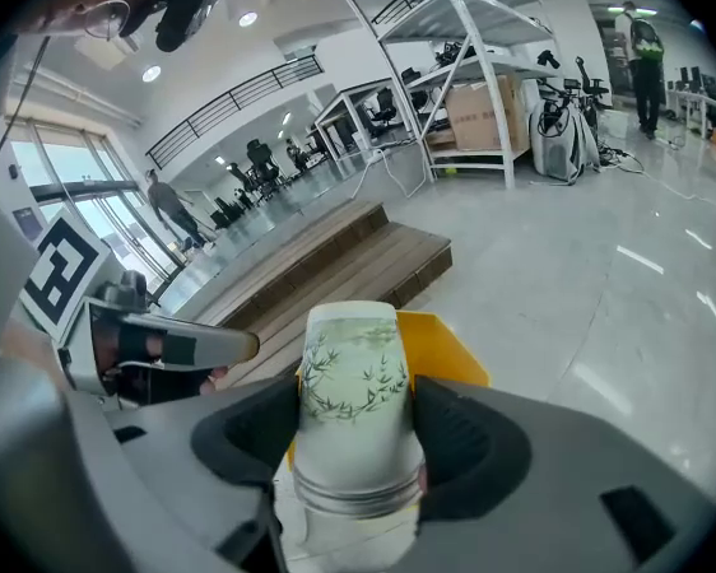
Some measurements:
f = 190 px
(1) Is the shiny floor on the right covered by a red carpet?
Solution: No, it's bare.
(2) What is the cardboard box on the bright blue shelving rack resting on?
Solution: The shelving rack is white, not blue; the box sits on its lower shelf.
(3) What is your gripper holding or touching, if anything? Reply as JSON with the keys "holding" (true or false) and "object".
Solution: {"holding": true, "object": "pale green and white cylindrical container with a leafy plant design"}
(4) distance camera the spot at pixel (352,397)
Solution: 0.078 m
